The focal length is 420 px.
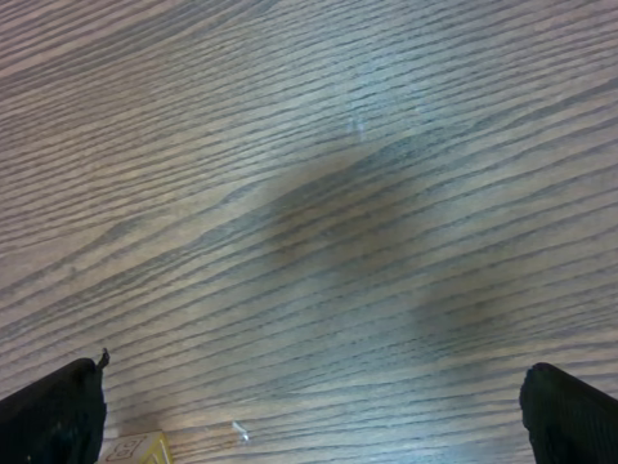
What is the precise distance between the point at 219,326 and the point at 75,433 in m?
0.159

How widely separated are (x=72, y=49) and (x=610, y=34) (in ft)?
0.877

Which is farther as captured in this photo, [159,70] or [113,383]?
[113,383]

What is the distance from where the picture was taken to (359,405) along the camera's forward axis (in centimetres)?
23.5

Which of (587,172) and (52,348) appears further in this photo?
(52,348)

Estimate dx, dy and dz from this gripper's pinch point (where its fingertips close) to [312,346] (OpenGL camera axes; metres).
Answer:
(-0.001, -0.029, -0.138)

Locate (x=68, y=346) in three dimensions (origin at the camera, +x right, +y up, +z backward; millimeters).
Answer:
(-143, -68, -253)

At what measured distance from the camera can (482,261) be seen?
21.2cm

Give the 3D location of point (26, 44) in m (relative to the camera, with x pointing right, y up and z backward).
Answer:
(-0.150, 0.100, -0.226)

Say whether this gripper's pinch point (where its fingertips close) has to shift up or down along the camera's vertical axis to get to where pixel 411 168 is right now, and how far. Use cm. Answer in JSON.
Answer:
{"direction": "up", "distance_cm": 6.7}

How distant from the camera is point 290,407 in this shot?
0.241 m

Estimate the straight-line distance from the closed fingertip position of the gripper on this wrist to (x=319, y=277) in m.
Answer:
0.131

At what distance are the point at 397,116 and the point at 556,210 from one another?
9.3 centimetres

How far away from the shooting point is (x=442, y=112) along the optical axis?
203 mm

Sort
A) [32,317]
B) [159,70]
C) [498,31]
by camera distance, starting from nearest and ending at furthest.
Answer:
[498,31] < [159,70] < [32,317]

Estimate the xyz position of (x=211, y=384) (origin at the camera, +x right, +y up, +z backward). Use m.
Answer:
(-0.056, -0.089, -0.245)

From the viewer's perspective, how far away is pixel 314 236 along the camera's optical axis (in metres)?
0.222

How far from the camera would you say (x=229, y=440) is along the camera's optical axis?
249 mm

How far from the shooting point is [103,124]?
0.227m

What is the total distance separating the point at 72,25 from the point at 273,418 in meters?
0.241

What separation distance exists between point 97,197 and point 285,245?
0.108m

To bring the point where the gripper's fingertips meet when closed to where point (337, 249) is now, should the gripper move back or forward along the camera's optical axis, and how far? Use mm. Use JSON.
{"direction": "forward", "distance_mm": 127}

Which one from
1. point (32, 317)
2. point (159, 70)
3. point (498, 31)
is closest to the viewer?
point (498, 31)

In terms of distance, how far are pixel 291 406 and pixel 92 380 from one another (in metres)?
0.173

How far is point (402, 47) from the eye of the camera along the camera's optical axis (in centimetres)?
20.0

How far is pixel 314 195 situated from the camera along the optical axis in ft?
0.716

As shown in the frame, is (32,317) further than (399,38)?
Yes
